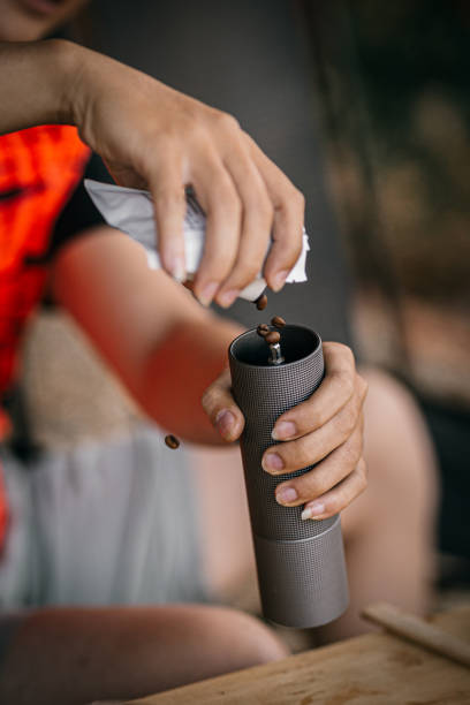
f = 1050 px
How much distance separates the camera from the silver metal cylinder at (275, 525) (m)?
About 0.521 m
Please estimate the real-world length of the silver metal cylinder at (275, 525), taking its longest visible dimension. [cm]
About 15.0 cm
